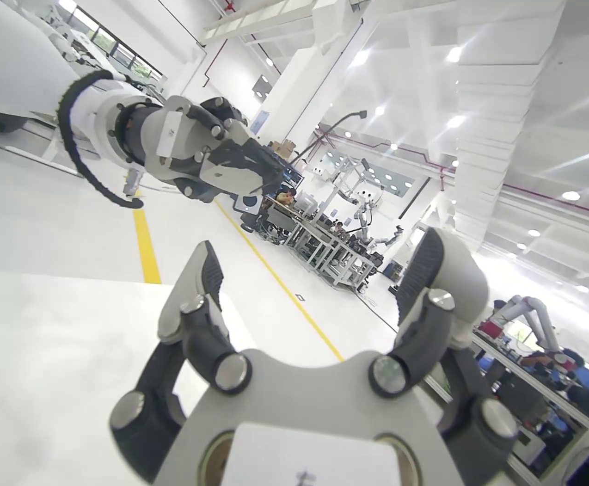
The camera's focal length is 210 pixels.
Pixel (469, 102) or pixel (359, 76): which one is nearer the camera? Pixel (469, 102).
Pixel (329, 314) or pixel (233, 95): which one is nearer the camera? Pixel (329, 314).
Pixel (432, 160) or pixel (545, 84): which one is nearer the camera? Pixel (545, 84).
